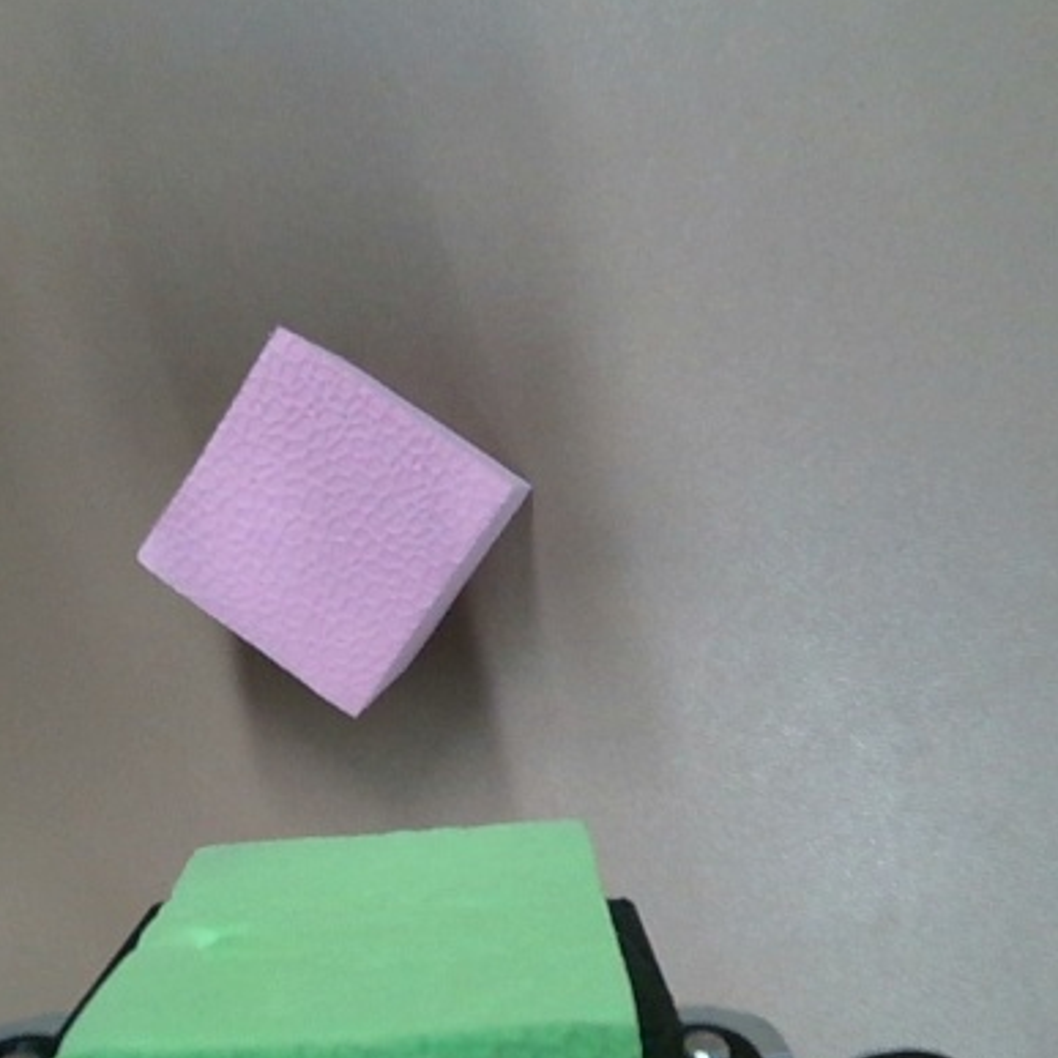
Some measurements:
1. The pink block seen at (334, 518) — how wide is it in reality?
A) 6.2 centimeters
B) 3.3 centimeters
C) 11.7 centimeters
A
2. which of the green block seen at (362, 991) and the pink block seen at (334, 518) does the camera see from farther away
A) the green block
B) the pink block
B
